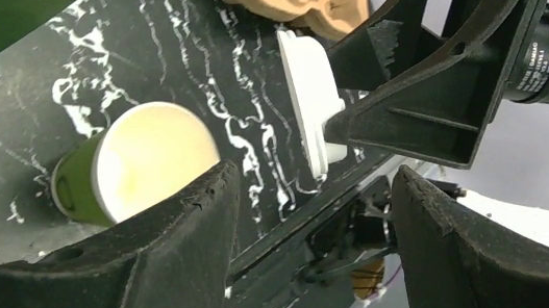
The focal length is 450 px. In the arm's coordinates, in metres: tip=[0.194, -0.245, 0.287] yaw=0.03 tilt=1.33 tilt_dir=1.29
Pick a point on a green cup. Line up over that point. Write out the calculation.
Green cup: pixel (140, 160)
Going straight down, the gripper lands at: (15, 216)
Offset right in the image: about 0.028 m
Offset up in the image: about 0.030 m
Image right, in the arm's axes = (cos(yaw), sin(yaw)) = (cos(0.03), sin(0.03)) = (1.000, 0.030)
Image up, in the arm's axes = (-sin(yaw), cos(yaw)) = (-0.030, 1.000)
Move = offset right * image right + offset up * image up = 0.028 * (1.000, 0.030) + 0.030 * (-0.030, 1.000) = (0.027, 0.031) m
Goal = tip + move = (0.194, -0.245) + (0.027, 0.031) = (0.221, -0.214) m
Length of the move = sqrt(0.027^2 + 0.031^2) = 0.041 m
Lined up already (within 0.02 m)? 0.041 >= 0.02, so no
